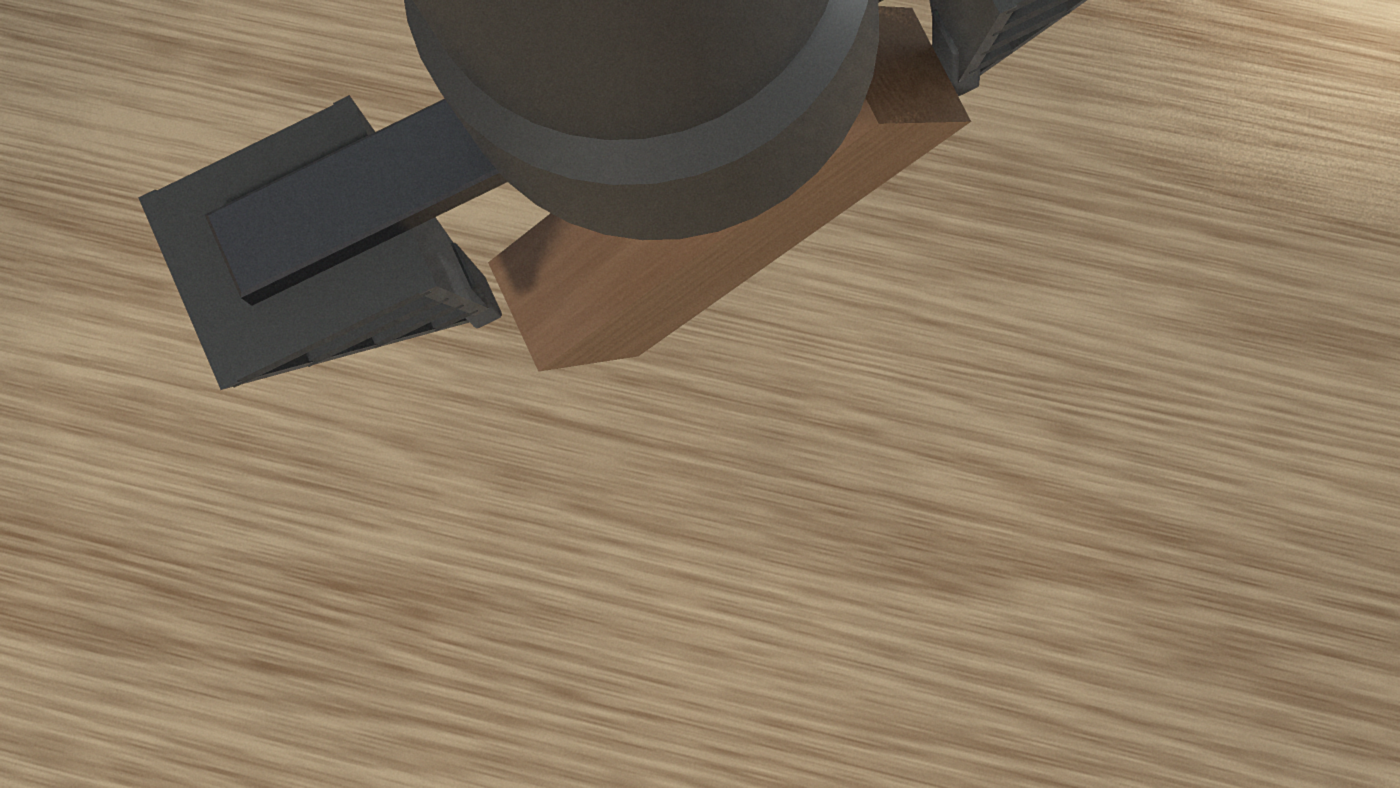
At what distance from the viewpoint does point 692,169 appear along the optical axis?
0.259 metres

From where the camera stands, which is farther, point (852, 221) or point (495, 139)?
point (852, 221)

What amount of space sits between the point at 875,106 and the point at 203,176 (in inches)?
3.97

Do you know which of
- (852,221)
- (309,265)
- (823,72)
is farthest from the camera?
(852,221)

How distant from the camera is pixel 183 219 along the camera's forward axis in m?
0.304

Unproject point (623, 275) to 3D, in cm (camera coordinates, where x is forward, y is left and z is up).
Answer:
(36.8, 1.3, 2.0)

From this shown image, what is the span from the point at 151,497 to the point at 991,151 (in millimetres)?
279

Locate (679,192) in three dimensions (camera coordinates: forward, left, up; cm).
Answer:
(26.5, 0.2, 2.4)

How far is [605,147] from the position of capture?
0.257 m

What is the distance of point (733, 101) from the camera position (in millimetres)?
250

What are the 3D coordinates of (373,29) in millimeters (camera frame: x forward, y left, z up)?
(734, 108, 120)

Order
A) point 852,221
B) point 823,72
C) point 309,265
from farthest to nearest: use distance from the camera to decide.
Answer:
point 852,221 > point 309,265 > point 823,72

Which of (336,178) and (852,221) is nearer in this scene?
(336,178)

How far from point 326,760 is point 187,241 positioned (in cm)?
31.1

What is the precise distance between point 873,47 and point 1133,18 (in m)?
0.478

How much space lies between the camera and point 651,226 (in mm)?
279

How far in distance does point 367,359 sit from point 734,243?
12.49 inches

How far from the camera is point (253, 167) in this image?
304 mm

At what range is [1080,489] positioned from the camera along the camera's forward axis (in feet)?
2.082

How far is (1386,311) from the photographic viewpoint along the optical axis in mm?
669

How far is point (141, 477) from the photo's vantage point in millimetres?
639

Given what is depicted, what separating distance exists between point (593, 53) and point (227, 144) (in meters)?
0.505

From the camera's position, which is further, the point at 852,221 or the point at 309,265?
the point at 852,221
